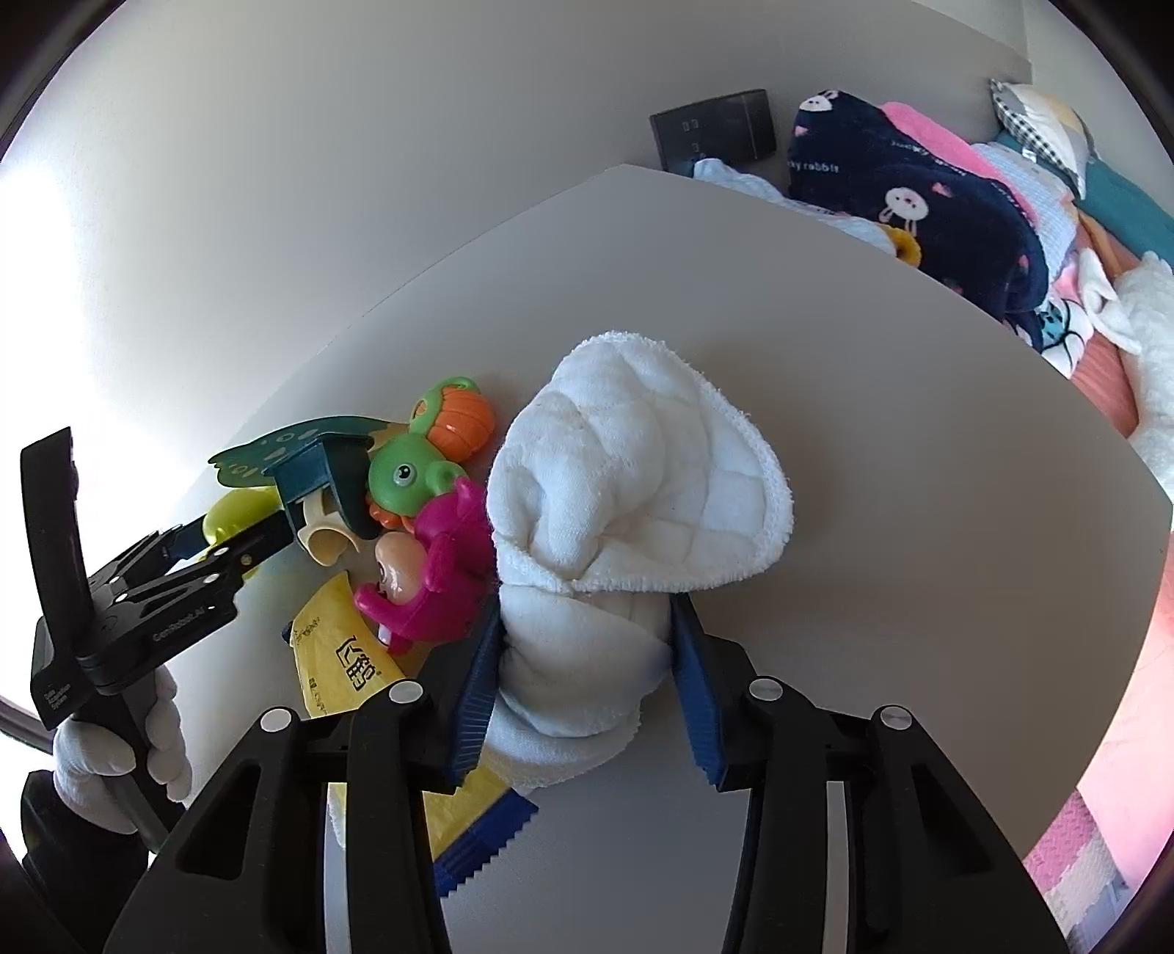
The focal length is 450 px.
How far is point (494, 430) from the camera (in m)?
0.201
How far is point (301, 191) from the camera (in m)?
0.219
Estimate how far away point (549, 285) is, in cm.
25.1
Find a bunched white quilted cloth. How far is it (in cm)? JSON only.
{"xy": [632, 500], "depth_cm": 9.6}
